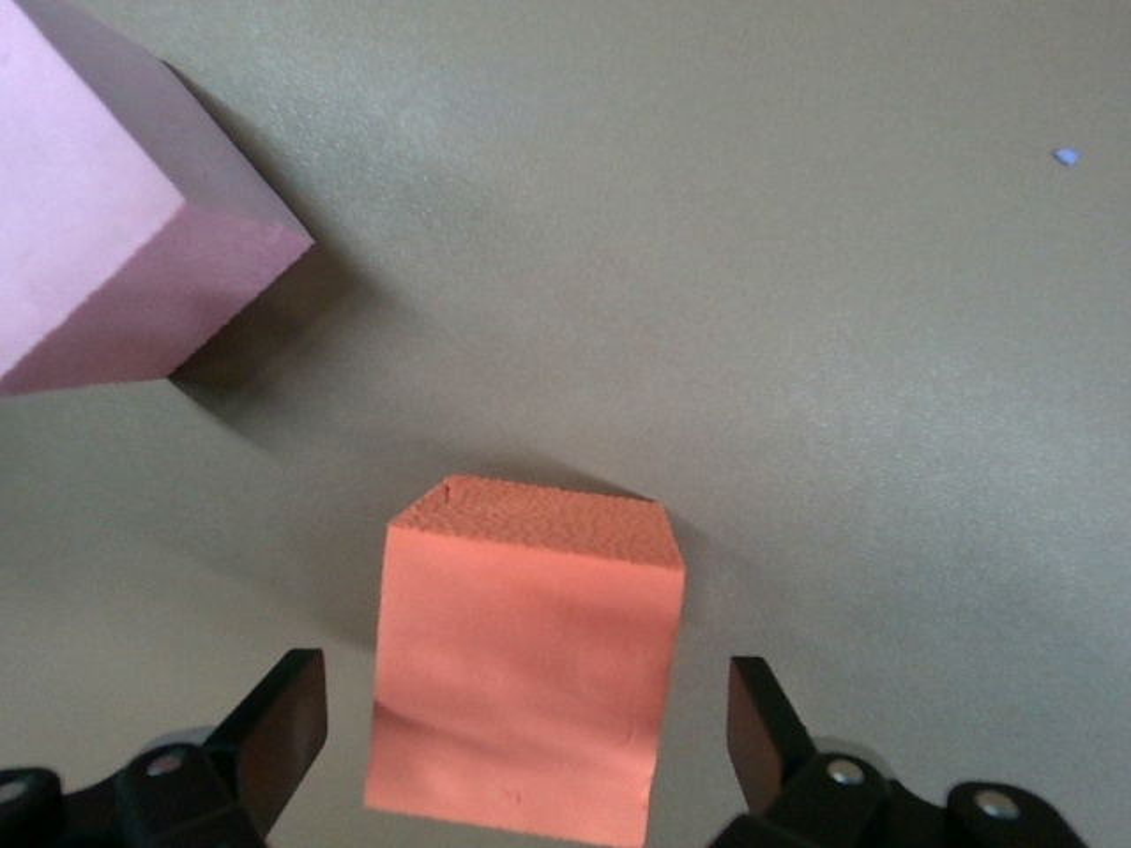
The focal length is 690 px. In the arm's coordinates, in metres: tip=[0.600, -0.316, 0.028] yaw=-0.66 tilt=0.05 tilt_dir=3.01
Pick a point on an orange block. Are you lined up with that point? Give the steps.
Orange block: at (520, 681)
Where the gripper would land: (528, 690)
Error right in the picture ~ 0.001 m
Error up in the picture ~ 0.015 m
Picture right, in the arm's axes = (cos(yaw), sin(yaw)) = (cos(-0.66), sin(-0.66)) = (0.790, -0.613)
Picture up, in the arm's axes = (-sin(yaw), cos(yaw)) = (0.613, 0.790)
Move = error right * picture right + error up * picture up = 0.001 * (0.790, -0.613) + 0.015 * (0.613, 0.790) = (0.010, 0.011) m
New position = tip + move = (0.600, -0.316) + (0.010, 0.011) = (0.610, -0.305) m
Distance to move = sqrt(0.010**2 + 0.011**2) = 0.015 m
Lined up (within 0.02 m)? 0.015 < 0.02, so yes
